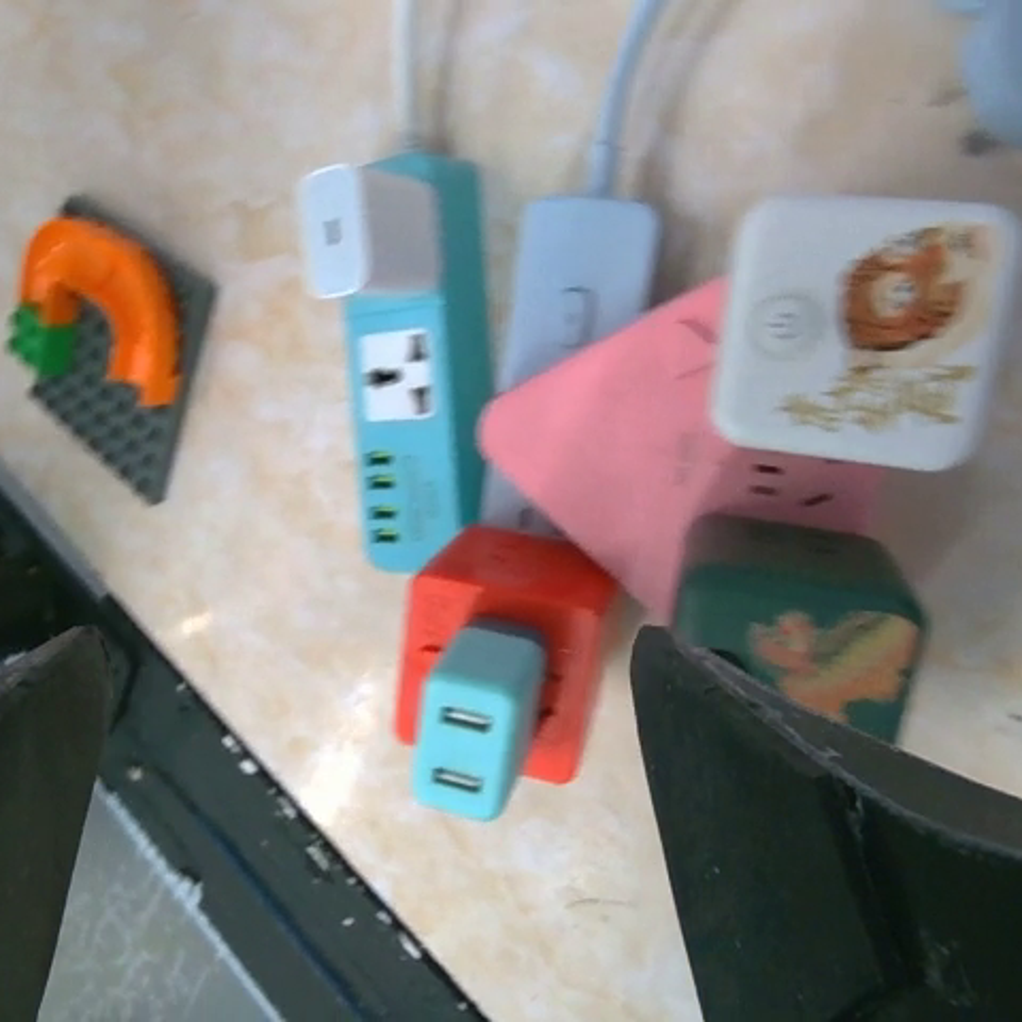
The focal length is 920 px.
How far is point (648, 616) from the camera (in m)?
0.329
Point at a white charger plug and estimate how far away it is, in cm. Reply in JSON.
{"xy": [367, 211], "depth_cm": 30.4}
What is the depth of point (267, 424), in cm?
45.1
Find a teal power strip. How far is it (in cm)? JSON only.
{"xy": [418, 335], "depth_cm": 34.7}
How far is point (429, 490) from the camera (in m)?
0.355
